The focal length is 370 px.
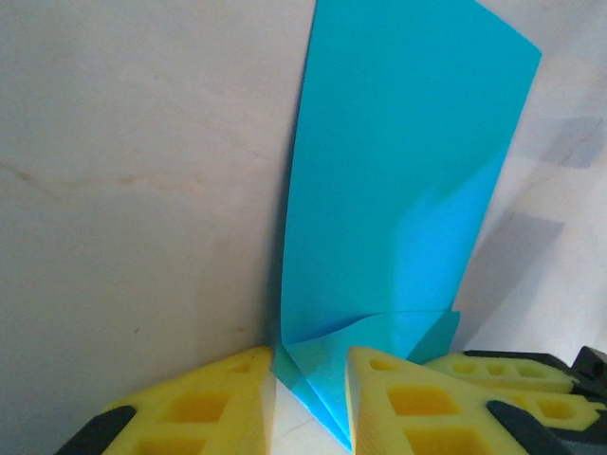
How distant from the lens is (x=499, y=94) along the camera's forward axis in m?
0.13

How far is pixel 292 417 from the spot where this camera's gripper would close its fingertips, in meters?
0.03

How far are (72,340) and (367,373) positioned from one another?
5.4 centimetres

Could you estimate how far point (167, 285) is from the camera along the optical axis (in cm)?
7.1

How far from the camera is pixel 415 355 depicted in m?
0.15

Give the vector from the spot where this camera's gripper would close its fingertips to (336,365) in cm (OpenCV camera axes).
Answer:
(0.8, 0.7, 1.9)

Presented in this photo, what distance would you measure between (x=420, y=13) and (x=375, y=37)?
0.058 ft

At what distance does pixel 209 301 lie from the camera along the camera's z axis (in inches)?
3.09

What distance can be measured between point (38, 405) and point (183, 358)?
0.083ft

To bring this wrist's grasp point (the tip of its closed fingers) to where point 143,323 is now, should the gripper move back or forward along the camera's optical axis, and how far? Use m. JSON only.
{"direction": "back", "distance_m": 0.023}

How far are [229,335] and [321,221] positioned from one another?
0.03 meters

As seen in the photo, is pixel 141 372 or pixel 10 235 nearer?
pixel 10 235

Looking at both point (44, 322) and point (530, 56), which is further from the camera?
point (530, 56)

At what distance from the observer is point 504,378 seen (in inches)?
5.36

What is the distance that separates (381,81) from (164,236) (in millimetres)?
63

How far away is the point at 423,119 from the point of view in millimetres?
107

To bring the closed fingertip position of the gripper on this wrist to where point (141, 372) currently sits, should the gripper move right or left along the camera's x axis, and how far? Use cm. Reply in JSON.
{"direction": "left", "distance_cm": 3.3}

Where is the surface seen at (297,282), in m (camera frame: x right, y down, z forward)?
(-0.002, 0.014, 0.093)

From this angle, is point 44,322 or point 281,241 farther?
point 281,241

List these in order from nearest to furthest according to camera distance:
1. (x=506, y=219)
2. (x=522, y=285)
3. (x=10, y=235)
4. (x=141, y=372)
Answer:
(x=10, y=235)
(x=141, y=372)
(x=506, y=219)
(x=522, y=285)

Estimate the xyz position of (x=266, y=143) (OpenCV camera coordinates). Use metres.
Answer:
(-0.008, -0.017, 0.076)

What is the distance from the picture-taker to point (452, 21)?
0.10 m

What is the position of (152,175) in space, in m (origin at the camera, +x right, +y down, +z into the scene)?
(-0.026, -0.009, 0.063)

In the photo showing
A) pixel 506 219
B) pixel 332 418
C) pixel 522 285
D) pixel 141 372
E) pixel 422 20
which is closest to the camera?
pixel 141 372

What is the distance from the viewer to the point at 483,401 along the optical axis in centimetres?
6.3

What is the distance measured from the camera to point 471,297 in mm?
171
